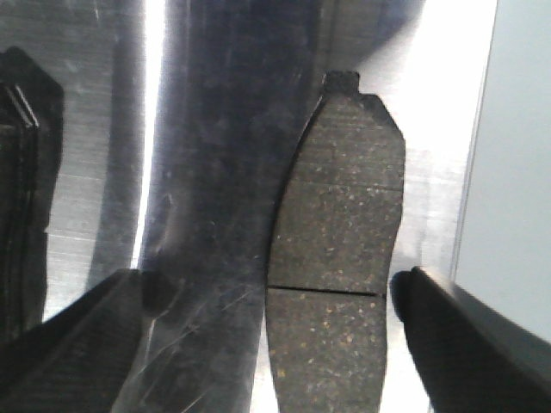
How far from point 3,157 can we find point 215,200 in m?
0.060

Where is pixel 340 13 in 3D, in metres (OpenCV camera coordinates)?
(0.019, -0.053, 0.125)

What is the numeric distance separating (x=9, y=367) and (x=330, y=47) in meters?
0.109

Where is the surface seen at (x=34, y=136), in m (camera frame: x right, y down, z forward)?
(-0.071, -0.017, 0.126)

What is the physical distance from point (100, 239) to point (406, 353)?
3.99 inches

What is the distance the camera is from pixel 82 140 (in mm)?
133

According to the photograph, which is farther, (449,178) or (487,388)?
(449,178)

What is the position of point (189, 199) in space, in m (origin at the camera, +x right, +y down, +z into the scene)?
(-0.027, 0.002, 0.133)

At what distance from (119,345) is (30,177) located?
0.194 ft

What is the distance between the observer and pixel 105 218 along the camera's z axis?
0.135 metres

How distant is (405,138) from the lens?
0.125 metres

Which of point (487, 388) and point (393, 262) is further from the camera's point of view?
point (393, 262)

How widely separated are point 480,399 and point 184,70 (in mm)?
112

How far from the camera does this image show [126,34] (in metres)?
0.130

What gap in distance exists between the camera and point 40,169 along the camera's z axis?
13.2 cm

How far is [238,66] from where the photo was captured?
12.9 cm

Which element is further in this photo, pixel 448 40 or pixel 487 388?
pixel 448 40

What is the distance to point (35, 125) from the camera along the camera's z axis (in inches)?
4.98

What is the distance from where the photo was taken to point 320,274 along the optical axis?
0.404 ft

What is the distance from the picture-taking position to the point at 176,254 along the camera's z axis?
13.4 cm
